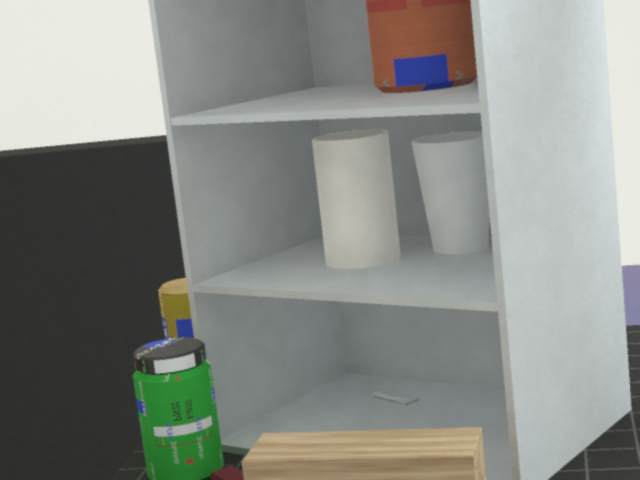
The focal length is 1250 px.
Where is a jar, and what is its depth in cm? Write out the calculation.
Position in the image: (177, 410)
Opposite edges: (139, 415), (215, 405)
Apparent size = sqrt((215 - 139)^2 + (415 - 405)^2) = 77 px
Real size: about 6.4 cm
Distance = focal length * real size / apparent size = 1250 * 6.4 / 77 = 103.9 cm
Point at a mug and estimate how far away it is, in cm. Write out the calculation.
Position in the image: (356, 198)
Opposite edges: (319, 203), (393, 195)
Apparent size = sqrt((393 - 319)^2 + (203 - 195)^2) = 74 px
Real size: about 6.5 cm
Distance = focal length * real size / apparent size = 1250 * 6.5 / 74 = 109.8 cm
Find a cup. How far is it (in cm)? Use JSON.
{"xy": [454, 190], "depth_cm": 107.7}
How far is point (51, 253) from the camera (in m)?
2.838
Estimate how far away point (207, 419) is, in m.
1.041
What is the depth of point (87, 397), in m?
2.897
